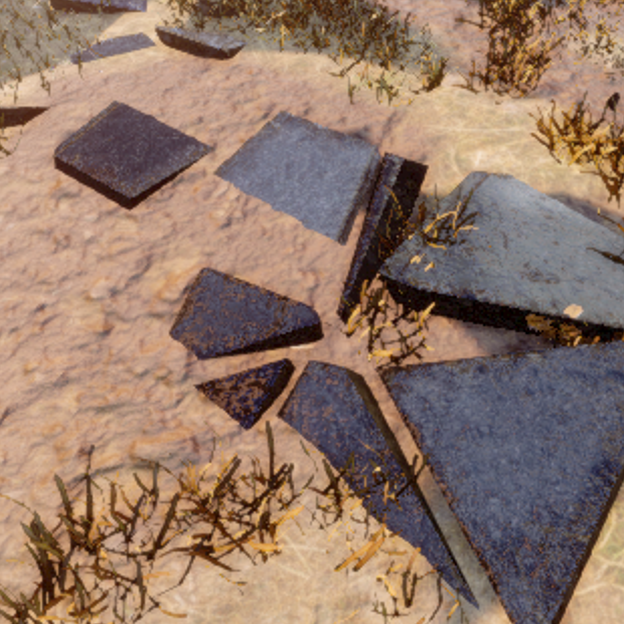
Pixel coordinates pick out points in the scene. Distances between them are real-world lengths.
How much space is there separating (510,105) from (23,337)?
4.96 m

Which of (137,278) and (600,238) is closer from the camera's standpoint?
(600,238)

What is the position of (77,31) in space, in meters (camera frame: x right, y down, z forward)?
(-3.21, -3.91, 8.87)

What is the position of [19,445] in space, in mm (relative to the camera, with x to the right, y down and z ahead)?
(-1819, 800, 4512)

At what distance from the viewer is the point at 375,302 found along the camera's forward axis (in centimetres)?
481

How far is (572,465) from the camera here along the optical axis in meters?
3.59

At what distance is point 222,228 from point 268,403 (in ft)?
6.30

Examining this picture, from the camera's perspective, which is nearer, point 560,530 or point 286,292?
point 560,530

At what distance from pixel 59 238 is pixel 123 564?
3.31 metres

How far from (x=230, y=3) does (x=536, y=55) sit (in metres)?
4.23

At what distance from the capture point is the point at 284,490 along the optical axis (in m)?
4.26

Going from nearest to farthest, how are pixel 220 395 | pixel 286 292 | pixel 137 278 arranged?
1. pixel 220 395
2. pixel 286 292
3. pixel 137 278

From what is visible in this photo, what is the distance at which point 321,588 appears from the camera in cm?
385

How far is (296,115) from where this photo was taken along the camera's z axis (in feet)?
22.3

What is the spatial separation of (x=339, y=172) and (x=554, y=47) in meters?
2.84

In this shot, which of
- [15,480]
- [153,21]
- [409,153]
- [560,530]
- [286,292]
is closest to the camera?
[560,530]

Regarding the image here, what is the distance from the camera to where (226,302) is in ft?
16.8

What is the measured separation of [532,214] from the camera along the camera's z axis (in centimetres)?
522

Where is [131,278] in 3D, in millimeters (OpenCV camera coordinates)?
(-1486, -321, 5668)

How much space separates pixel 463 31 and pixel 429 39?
45 cm

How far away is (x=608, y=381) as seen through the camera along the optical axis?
3.74 m

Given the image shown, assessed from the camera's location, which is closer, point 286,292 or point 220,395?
point 220,395

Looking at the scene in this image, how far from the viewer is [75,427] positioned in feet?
15.2
